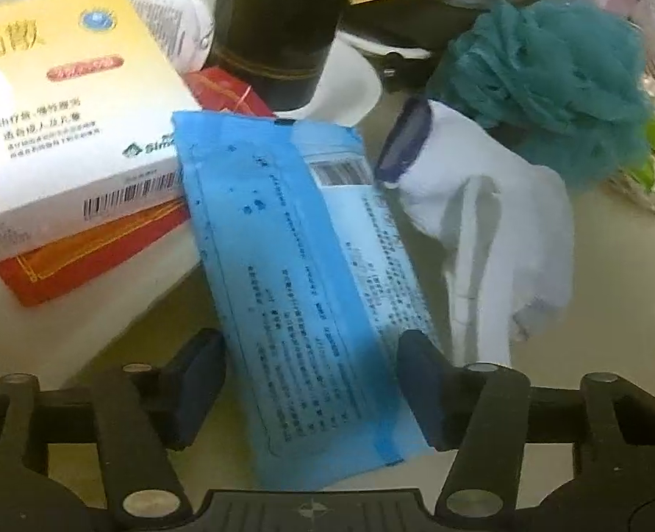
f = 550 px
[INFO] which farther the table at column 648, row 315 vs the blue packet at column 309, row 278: The table.
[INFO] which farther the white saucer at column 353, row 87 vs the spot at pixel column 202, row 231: The white saucer at column 353, row 87.
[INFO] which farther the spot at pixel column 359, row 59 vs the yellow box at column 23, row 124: The spot at pixel column 359, row 59.
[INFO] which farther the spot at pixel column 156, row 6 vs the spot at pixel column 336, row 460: The spot at pixel column 156, row 6.
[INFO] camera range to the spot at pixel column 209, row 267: 16.0 cm.
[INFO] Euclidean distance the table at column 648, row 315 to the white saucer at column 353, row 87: 20.7 cm.
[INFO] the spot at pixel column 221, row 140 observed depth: 18.1 cm.
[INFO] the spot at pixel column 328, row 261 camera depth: 17.7 cm.
